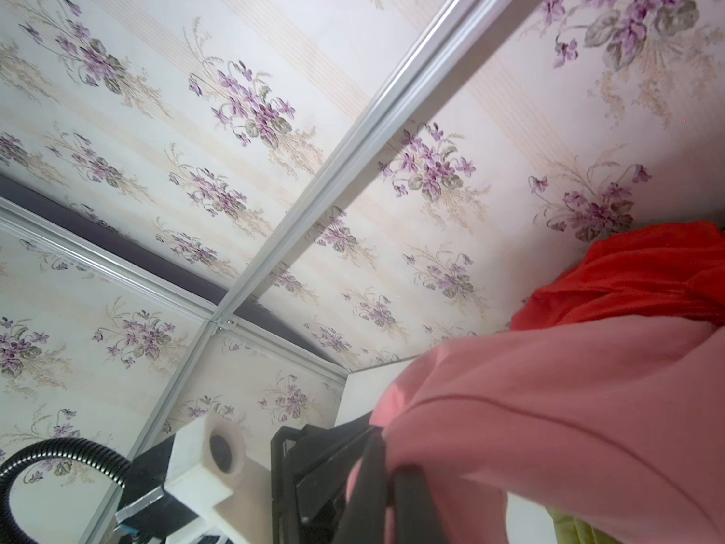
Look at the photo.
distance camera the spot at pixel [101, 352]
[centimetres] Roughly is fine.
approximately 72 centimetres

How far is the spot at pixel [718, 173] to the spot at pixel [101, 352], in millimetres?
approximately 1015 millimetres

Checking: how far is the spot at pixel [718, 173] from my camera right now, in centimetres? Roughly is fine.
approximately 29 centimetres

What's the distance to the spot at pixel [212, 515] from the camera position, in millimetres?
approximately 166 millimetres

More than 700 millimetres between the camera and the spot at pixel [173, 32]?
no

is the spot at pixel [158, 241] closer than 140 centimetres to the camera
yes

